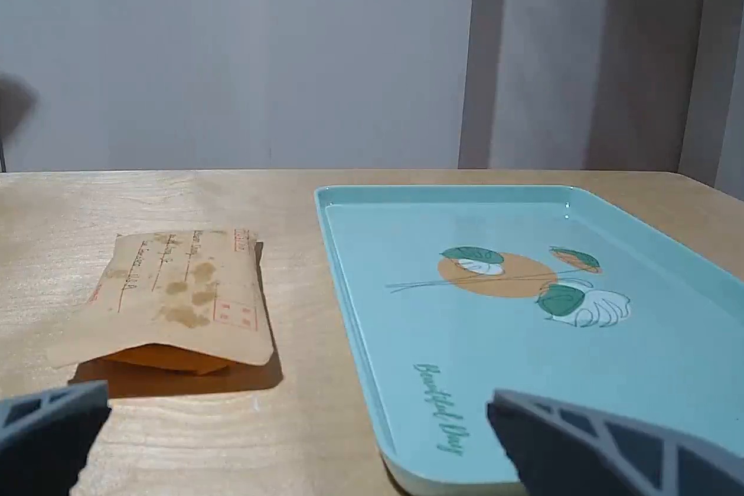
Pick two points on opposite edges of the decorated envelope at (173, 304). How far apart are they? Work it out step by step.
Real span ≈ 8.8 cm
Edges: (77, 312), (263, 297)
Span in the image = √((263 - 77)² + (312 - 297)²) = 187 px
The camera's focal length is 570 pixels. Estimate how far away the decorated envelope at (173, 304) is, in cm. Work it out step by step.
Depth = focal length · real span / span in the image = 570 · 8.8 / 187 = 26.8 cm
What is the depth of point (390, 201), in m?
0.480
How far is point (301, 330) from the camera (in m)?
0.290
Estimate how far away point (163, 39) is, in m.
1.561
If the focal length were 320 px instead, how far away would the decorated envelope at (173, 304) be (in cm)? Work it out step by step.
Depth = focal length · real span / span in the image = 320 · 8.8 / 187 = 15.1 cm
